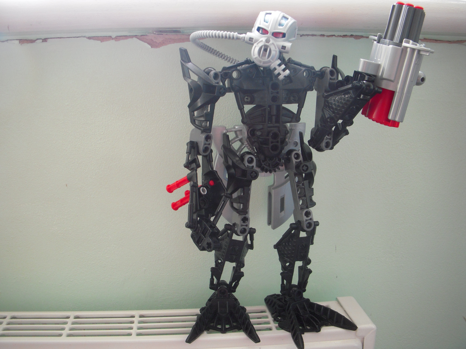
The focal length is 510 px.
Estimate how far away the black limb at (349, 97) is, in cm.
33.1
